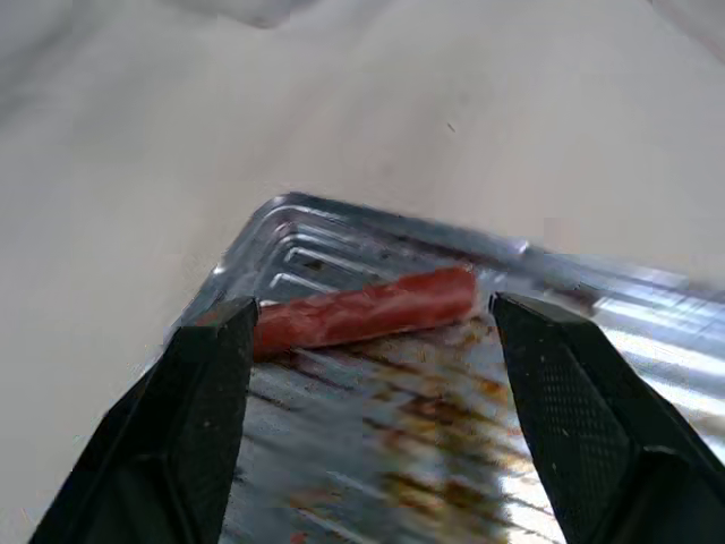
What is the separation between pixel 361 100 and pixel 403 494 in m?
0.180

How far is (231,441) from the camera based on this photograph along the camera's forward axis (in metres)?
0.078

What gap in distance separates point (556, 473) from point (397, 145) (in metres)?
0.160

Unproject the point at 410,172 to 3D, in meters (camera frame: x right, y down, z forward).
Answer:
(0.023, -0.043, 0.192)

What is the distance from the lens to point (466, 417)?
0.443 ft

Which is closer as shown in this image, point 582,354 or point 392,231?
point 582,354

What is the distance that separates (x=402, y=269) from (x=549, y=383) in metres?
0.093

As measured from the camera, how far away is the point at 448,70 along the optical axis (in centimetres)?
23.2

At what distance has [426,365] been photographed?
145 millimetres

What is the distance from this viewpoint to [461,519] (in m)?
0.121

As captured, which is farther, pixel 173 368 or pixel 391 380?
pixel 391 380

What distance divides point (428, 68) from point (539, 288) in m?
0.141

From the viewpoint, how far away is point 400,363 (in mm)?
147

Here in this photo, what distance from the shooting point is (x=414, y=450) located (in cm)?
13.2

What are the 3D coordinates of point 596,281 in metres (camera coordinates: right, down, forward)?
(0.083, 0.003, 0.153)

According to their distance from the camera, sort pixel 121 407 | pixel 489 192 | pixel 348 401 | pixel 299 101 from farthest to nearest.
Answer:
pixel 299 101 > pixel 489 192 > pixel 348 401 > pixel 121 407

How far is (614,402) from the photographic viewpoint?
6.0 cm

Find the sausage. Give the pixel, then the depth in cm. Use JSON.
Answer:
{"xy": [363, 311], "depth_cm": 14.5}
